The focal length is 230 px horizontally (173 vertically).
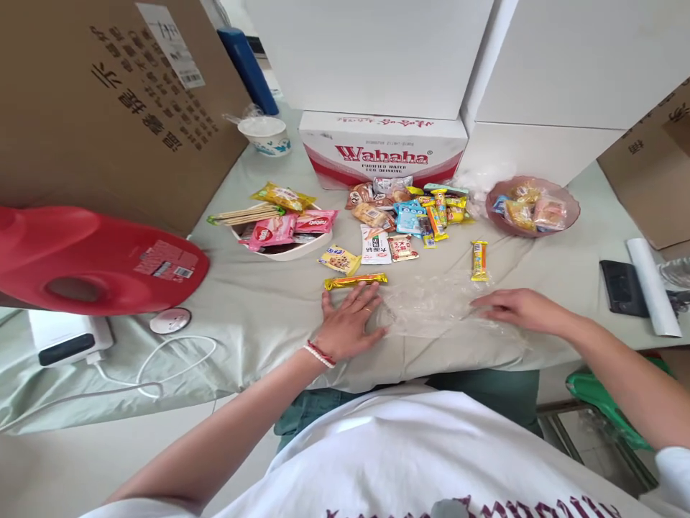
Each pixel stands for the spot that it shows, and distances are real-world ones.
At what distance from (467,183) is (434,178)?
83 millimetres

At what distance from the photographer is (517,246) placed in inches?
17.72

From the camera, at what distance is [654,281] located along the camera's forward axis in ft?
1.04

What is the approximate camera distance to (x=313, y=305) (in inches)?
18.59

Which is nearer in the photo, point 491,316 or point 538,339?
point 491,316

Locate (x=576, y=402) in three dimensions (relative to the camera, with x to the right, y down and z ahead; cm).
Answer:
(78.9, 67.3, 59.0)

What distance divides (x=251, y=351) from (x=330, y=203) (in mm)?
437

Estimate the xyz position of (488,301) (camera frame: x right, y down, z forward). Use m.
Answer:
(0.225, 0.090, 0.315)

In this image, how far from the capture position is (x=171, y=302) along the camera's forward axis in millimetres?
520

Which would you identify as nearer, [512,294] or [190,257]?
[512,294]

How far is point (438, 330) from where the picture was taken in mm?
391

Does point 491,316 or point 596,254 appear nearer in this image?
point 491,316

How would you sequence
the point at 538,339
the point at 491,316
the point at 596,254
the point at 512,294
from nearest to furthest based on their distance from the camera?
the point at 512,294 < the point at 491,316 < the point at 538,339 < the point at 596,254

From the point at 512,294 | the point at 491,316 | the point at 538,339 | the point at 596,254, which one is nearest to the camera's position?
the point at 512,294

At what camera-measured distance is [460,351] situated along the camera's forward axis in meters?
0.37

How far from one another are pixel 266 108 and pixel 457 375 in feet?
3.65

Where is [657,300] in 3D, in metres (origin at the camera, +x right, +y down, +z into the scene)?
(0.637, 0.117, 0.303)

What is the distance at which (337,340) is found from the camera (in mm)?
372

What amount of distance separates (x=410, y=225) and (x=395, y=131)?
0.815 feet

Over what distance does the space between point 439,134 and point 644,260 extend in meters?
0.60

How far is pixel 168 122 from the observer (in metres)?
0.53

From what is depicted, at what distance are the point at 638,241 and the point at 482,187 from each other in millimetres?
436

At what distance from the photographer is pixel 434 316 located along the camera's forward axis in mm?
401
